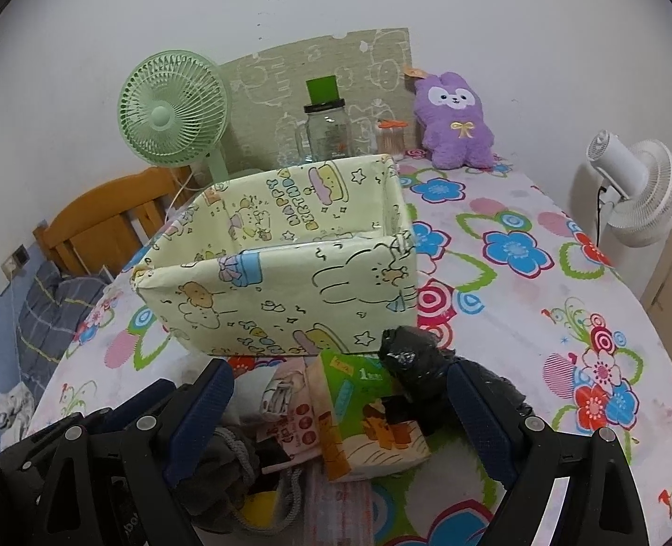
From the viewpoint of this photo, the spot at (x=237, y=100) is 53.9 centimetres away.
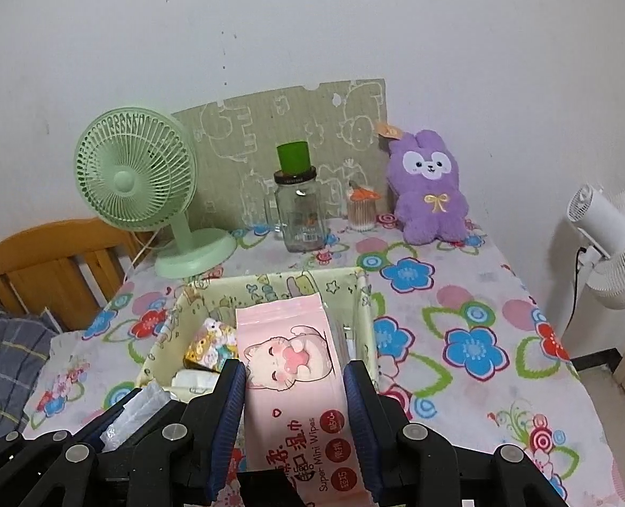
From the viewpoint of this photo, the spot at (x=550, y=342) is 31.5 centimetres away.
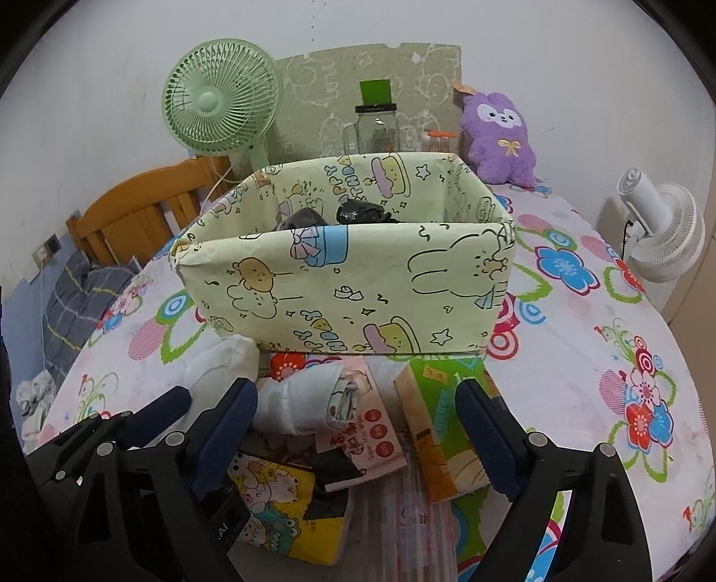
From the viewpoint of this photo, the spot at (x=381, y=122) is 37.9 centimetres away.
